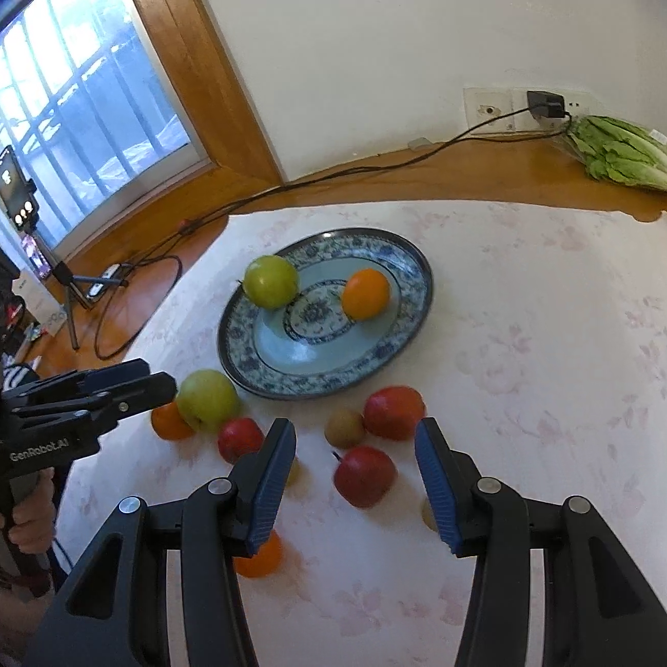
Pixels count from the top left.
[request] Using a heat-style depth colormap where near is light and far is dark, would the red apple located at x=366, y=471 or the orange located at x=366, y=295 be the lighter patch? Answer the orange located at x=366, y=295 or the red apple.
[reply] The red apple.
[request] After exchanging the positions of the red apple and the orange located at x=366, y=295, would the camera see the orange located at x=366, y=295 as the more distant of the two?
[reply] No.
